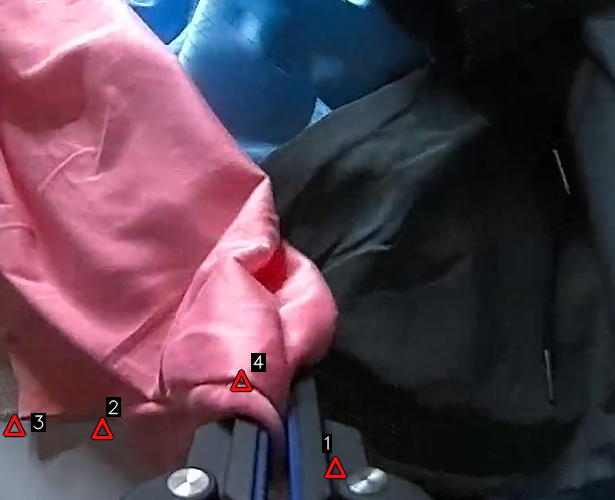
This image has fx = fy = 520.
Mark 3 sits 8.5 in from the camera.
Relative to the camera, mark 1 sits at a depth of 3.2 in.
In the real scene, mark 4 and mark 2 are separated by 5.8 in, point to point.
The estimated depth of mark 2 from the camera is 8.4 in.
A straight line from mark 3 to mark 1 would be 8.0 in long.
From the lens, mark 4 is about 3.9 in away.
